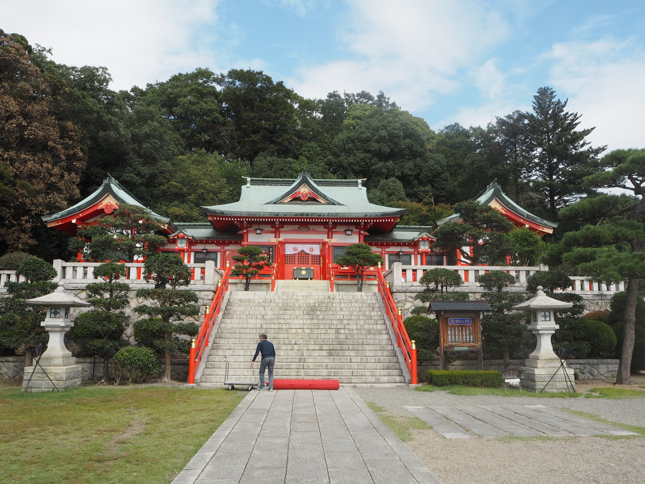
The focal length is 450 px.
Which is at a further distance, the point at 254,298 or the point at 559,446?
the point at 254,298

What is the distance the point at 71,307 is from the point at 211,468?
11899 millimetres

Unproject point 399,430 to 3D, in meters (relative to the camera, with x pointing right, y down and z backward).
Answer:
(1.21, 2.97, -7.14)

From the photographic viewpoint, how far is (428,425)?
24.6 ft

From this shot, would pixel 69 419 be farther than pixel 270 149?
No

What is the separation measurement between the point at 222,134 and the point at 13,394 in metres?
39.2

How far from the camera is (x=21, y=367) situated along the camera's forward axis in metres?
13.3

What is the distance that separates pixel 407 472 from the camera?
5.00m

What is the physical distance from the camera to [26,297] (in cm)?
1268

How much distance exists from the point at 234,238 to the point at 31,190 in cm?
1034

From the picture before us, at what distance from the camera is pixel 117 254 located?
20469 mm

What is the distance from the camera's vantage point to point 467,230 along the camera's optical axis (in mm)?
17531

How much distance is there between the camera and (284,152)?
48.3m

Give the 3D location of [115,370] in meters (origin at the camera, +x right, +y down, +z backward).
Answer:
(-5.60, 3.48, -12.26)

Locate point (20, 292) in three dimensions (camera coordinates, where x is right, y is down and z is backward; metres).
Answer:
(-8.52, 1.42, -12.77)

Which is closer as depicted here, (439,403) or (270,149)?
(439,403)

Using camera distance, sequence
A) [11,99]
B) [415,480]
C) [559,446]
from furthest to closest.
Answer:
[11,99] → [559,446] → [415,480]

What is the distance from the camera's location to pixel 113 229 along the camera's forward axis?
19766mm

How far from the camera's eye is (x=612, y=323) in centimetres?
1493

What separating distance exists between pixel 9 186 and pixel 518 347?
2326cm

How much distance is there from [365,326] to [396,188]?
2719 centimetres

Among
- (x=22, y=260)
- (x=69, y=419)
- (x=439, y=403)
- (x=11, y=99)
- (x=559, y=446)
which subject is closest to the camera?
(x=559, y=446)

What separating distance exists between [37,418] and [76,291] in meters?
8.71
